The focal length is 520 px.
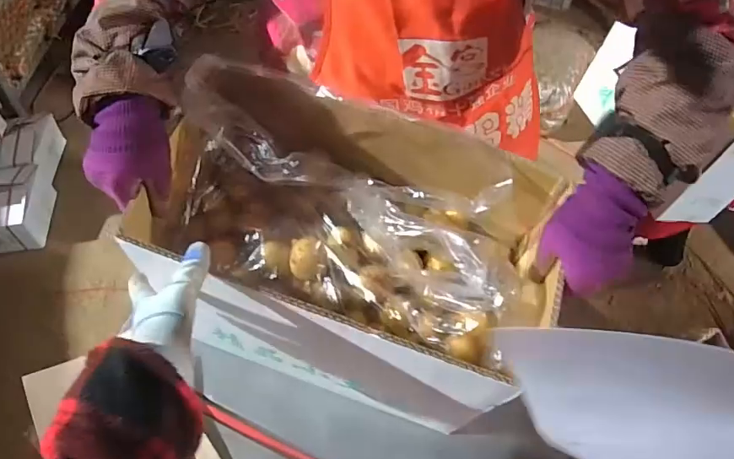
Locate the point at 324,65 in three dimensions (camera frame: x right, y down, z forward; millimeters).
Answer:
(-42, -184, 555)

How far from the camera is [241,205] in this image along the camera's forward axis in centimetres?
58.9

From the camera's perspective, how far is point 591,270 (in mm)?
457

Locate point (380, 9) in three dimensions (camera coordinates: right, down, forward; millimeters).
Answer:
(18, -210, 461)

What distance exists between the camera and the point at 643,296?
5.830ft

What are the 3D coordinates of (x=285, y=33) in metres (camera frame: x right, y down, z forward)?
(-0.090, -0.243, 0.597)

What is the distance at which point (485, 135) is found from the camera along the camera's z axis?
0.627 meters

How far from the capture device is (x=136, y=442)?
27.8 centimetres

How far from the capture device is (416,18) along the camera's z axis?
0.459 meters

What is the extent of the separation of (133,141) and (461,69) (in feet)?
1.074

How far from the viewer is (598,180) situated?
1.425 ft

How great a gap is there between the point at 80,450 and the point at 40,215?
1570 millimetres

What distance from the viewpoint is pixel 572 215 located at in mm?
445

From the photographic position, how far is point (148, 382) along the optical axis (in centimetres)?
30.2

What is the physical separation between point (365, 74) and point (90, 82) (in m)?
0.280
